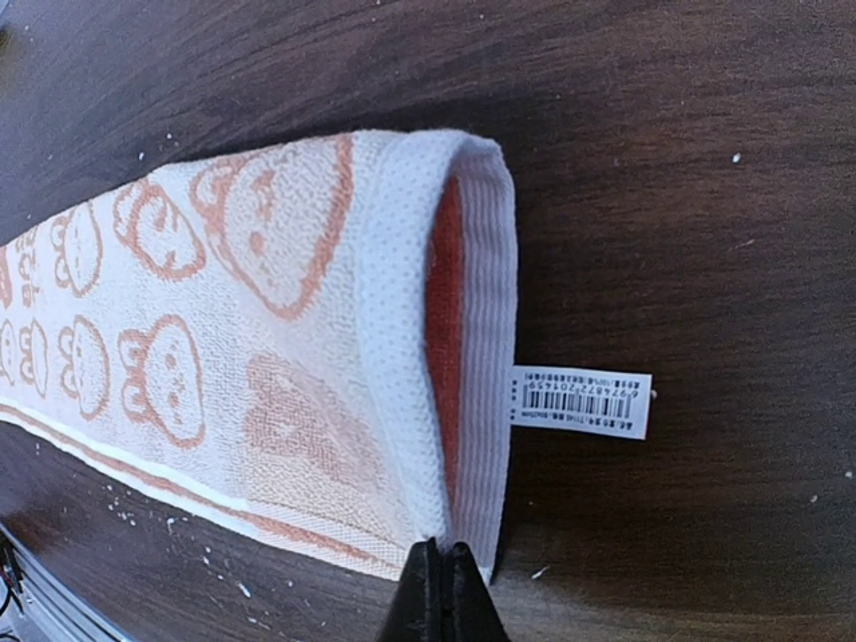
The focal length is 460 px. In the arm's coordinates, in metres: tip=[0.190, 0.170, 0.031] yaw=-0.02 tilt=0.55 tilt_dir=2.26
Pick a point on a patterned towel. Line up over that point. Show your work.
Patterned towel: pixel (265, 335)
Where the gripper would land: (464, 532)
Gap right in the picture ≈ -0.056 m
Gap up in the picture ≈ 0.051 m
Picture right, in the arm's axes = (cos(yaw), sin(yaw)) = (cos(-0.02), sin(-0.02)) = (1.000, -0.020)
Picture up, in the arm's axes = (-sin(yaw), cos(yaw)) = (0.020, 1.000)
Move = gap right × picture right + gap up × picture up = -0.056 × (1.000, -0.020) + 0.051 × (0.020, 1.000) = (-0.055, 0.052) m
Target = tip + move = (0.190, 0.170) + (-0.055, 0.052) = (0.135, 0.222) m
Length of the move = √((-0.055)² + 0.052²) = 0.076 m
Already lined up (within 0.02 m)? 0.076 ≥ 0.02, so no
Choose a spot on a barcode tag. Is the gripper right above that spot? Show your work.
Barcode tag: pixel (598, 401)
Where the gripper would land: (464, 532)
Gap right in the picture ≈ 0.031 m
Gap up in the picture ≈ 0.034 m
Picture right, in the arm's axes = (cos(yaw), sin(yaw)) = (cos(-0.02), sin(-0.02)) = (1.000, -0.020)
Picture up, in the arm's axes = (-sin(yaw), cos(yaw)) = (0.020, 1.000)
Move = gap right × picture right + gap up × picture up = 0.031 × (1.000, -0.020) + 0.034 × (0.020, 1.000) = (0.032, 0.033) m
Target = tip + move = (0.190, 0.170) + (0.032, 0.033) = (0.222, 0.203) m
Length of the move = √(0.032² + 0.033²) = 0.046 m
Lined up (within 0.02 m)? 0.046 ≥ 0.02, so no
